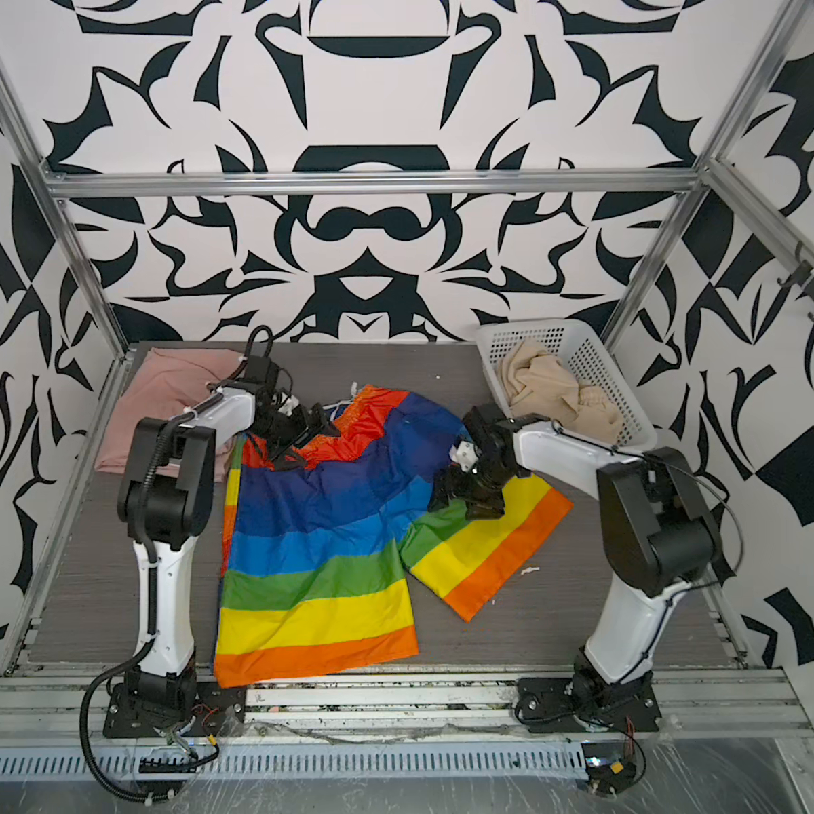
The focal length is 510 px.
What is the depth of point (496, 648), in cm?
81.6
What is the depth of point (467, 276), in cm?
114.3
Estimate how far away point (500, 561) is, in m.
0.882
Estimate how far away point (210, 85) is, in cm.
84.6
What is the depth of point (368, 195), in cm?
100.2
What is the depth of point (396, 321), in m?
1.254
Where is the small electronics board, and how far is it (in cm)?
(609, 770), 71.3 cm
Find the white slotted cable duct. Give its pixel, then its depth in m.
(533, 758), 0.720 m
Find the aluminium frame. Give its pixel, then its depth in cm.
(462, 710), 76.5 cm
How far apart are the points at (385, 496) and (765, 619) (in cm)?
63.3
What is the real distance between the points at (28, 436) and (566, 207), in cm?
112.1
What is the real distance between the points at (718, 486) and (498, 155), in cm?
72.0
